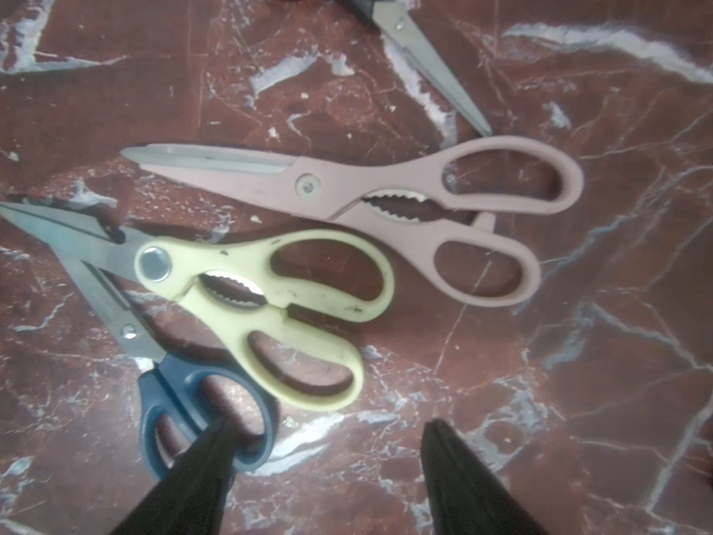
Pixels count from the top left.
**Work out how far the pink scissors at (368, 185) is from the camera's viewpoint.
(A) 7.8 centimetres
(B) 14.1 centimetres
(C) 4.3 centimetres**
(B) 14.1 centimetres

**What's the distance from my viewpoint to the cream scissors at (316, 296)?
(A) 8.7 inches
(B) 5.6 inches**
(B) 5.6 inches

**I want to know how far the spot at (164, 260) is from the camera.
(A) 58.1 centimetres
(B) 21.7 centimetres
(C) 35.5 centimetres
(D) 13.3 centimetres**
(D) 13.3 centimetres

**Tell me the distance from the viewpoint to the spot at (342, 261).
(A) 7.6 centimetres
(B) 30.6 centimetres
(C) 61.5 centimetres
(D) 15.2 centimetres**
(D) 15.2 centimetres

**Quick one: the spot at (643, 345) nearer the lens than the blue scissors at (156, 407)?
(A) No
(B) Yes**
(A) No

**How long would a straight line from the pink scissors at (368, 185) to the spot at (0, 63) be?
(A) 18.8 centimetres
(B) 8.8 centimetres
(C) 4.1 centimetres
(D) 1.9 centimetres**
(A) 18.8 centimetres

